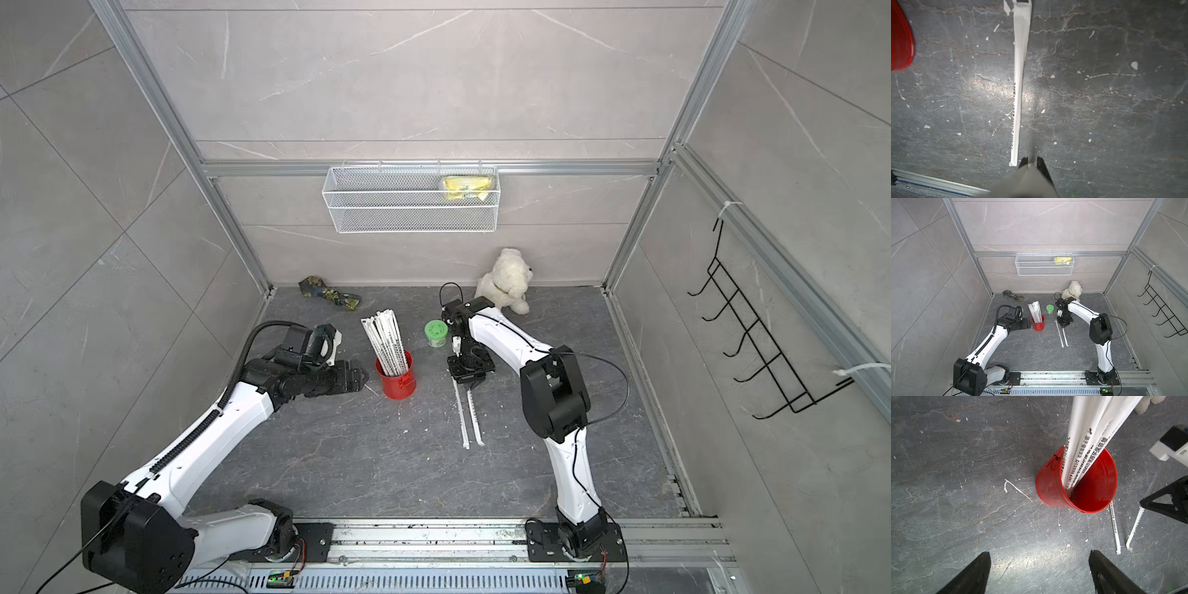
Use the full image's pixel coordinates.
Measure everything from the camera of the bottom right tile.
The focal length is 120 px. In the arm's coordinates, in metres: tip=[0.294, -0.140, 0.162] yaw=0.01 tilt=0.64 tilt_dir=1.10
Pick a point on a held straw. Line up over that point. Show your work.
Held straw: at (1135, 527)
Spot straight below the gripper: (1016, 526)
Gap right in the image ≈ 0.334 m
Gap up in the image ≈ -0.024 m
Image right, in the arm's axes = (cos(yaw), sin(yaw)) = (cos(0.01), sin(0.01)) = (1.000, 0.010)
Image up, in the arm's axes = (-sin(yaw), cos(yaw)) = (-0.010, 1.000)
Move = gap right × image right + gap up × image up = 0.334 × (1.000, 0.010) + (-0.024) × (-0.010, 1.000) = (0.334, -0.021) m
Goal = tip + move = (0.294, -0.140) + (0.334, -0.021) = (0.628, -0.161) m
Length of the move = √(0.334² + (-0.021)²) = 0.335 m
Lined up to begin with (within 0.02 m)? 0.335 ≥ 0.02, so no
